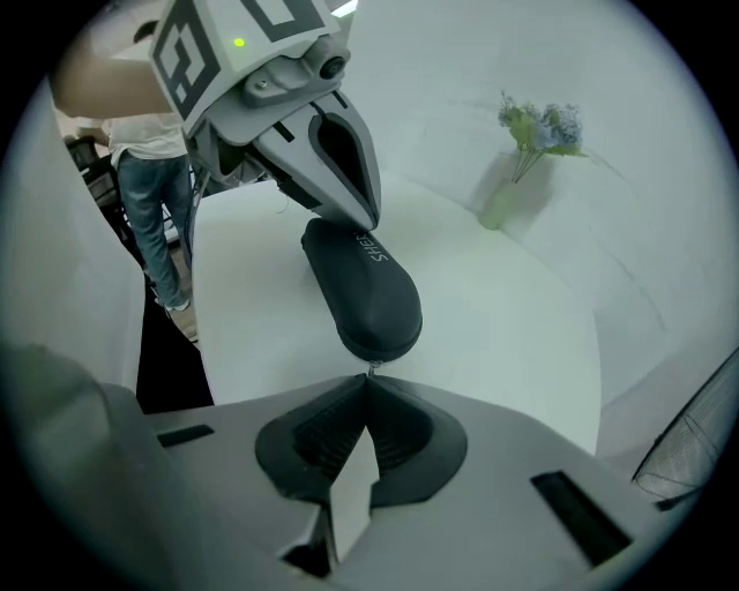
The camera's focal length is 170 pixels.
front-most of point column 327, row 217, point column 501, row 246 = Point column 327, row 217.
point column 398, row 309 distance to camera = 10.7 centimetres.
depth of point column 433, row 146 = 42.0 centimetres.
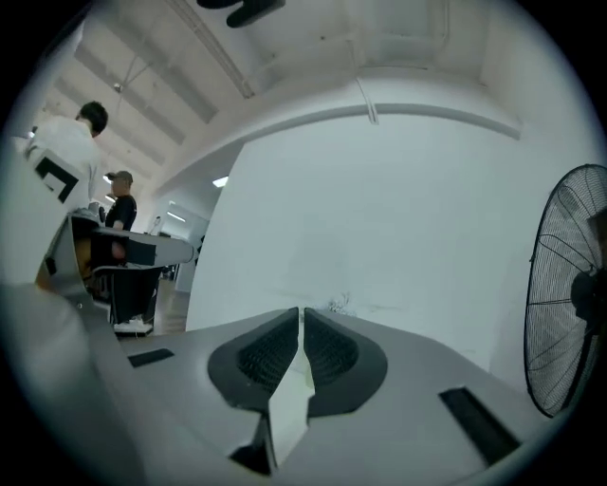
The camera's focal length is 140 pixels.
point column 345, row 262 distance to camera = 49.7 centimetres.
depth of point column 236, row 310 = 59.3 centimetres.
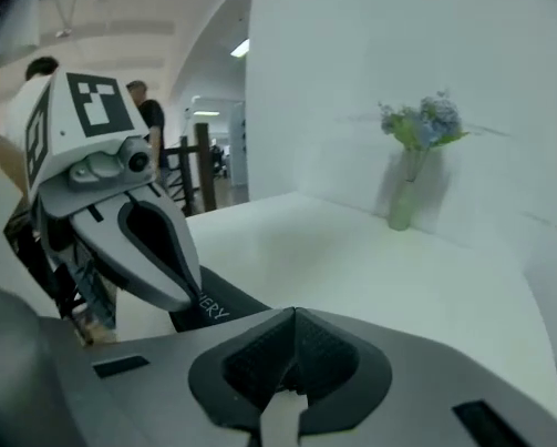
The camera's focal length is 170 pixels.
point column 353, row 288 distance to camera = 21.4 centimetres.
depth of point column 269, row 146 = 78.3 centimetres.
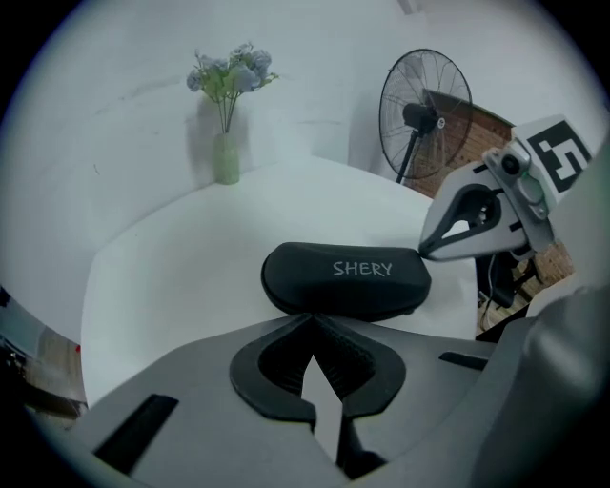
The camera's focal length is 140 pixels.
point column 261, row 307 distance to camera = 13.8 centimetres.
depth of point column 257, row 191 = 31.3 centimetres.
